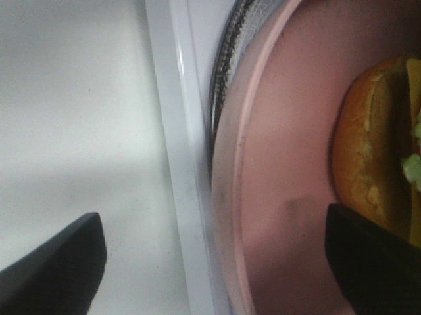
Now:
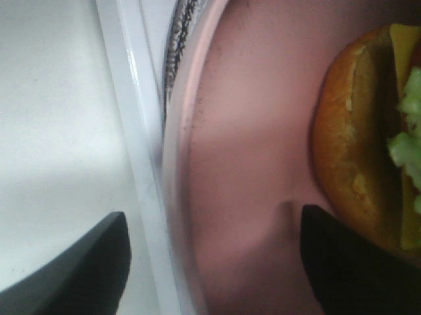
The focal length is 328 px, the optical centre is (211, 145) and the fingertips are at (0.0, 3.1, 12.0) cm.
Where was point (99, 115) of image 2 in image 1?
[142, 123]
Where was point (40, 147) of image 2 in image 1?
[91, 150]
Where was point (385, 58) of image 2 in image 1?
[399, 84]
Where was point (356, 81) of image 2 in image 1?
[374, 104]
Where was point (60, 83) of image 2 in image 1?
[110, 94]
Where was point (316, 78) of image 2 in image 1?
[336, 98]
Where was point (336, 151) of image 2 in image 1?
[354, 166]
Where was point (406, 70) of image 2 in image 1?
[419, 100]
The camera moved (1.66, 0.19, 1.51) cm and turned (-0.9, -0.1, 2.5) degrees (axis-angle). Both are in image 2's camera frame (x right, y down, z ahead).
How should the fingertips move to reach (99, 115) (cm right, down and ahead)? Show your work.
In image 1: (142, 123)
Lens distortion: small
Corrected for the turn = (142, 123) rotated by (0.9, 0.1, -2.5) degrees = (142, 121)
Shift in x = 142 − 99 = 43 px
Pixels from centre = 142 − 211 = -69 px
Depth = (focal length × move right − pixels from centre × move ahead) ÷ shift = (328 × 1.66 − (-69) × 1.51) ÷ 43 = (544.48 − (-104.19)) ÷ 43 = 648.67 ÷ 43 = 15.1 cm
Right of the camera = (x − centre x) × depth ÷ focal length = (99 − 211) × 15.1 ÷ 328 = -5.2 cm
Down from the camera = (y − centre y) × depth ÷ focal length = (115 − 145) × 15.1 ÷ 328 = -1.4 cm
Offset = (right, down, depth) − fingertips = (-5.2, -1.4, 15.1) − (0.0, 3.1, 12.0) = (-5.2, -4.5, 3.1) cm
If I closed now, would that point be between the fingertips? no
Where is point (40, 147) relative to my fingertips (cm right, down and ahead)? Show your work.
In image 1: (91, 150)
Lens distortion: small
Corrected for the turn = (91, 150) rotated by (0.9, 0.1, -2.5) degrees = (92, 150)
Shift in x = 92 − 40 = 52 px
Pixels from centre = 92 − 211 = -119 px
Depth = (focal length × move right − pixels from centre × move ahead) ÷ shift = (328 × 1.66 − (-119) × 1.51) ÷ 52 = (544.48 − (-179.69)) ÷ 52 = 724.17 ÷ 52 = 13.9 cm
Right of the camera = (x − centre x) × depth ÷ focal length = (40 − 211) × 13.9 ÷ 328 = -7.2 cm
Down from the camera = (y − centre y) × depth ÷ focal length = (147 − 145) × 13.9 ÷ 328 = 0.1 cm
Offset = (right, down, depth) − fingertips = (-7.2, 0.1, 13.9) − (0.0, 3.1, 12.0) = (-7.2, -3.0, 1.9) cm
If I closed now, would that point be between the fingertips? no
